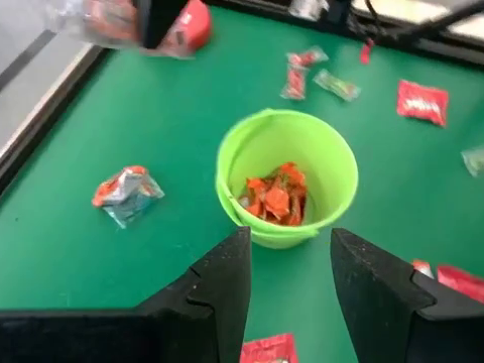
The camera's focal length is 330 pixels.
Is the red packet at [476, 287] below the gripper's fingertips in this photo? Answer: yes
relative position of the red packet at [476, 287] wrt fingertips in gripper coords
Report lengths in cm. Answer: right 25.1, down 19.9, forward 23.4
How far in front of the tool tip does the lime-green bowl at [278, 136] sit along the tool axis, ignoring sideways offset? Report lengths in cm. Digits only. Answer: 30.2
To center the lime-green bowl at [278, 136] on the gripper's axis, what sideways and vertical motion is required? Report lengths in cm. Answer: right 0.8, down 2.7
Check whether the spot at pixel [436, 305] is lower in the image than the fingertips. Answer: yes
